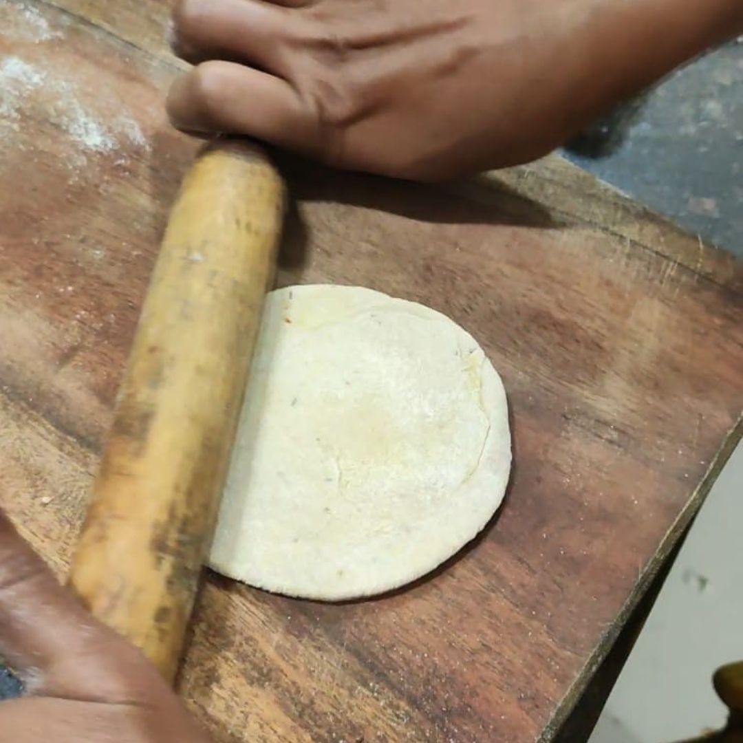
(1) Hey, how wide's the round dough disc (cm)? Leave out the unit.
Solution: 14.3
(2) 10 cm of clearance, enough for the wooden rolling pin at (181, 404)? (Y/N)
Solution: Y
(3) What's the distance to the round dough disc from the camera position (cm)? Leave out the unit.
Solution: 59.6
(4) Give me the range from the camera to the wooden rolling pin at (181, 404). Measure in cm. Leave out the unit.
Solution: 56.1
